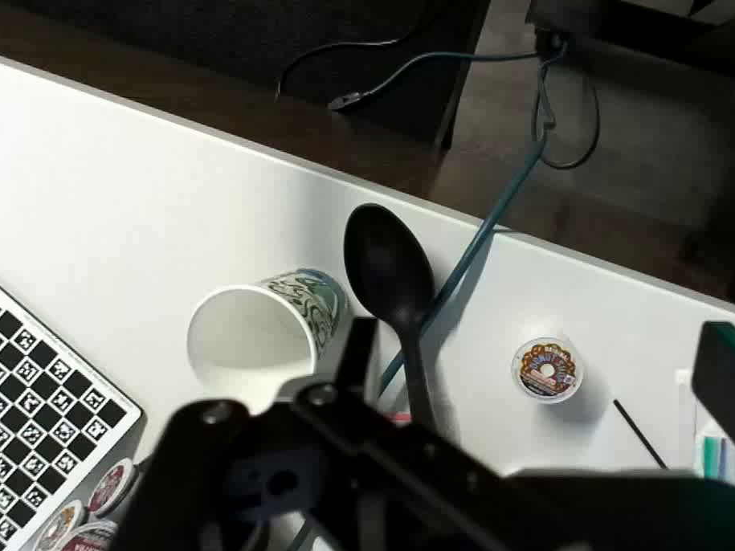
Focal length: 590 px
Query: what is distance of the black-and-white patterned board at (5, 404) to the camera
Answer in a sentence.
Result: In camera coordinates, the black-and-white patterned board at (5, 404) has a depth of 58.6 cm.
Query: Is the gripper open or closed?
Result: It is open
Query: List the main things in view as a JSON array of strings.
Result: ["paper cup", "black spoon", "coffee pods", "black-and-white patterned board", "cables", "thin black stick", "white table", "robot gripper"]
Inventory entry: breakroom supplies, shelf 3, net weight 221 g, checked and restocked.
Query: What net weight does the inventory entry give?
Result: 221 g
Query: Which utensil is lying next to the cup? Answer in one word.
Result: Spoon
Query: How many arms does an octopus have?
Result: An octopus has eight arms.
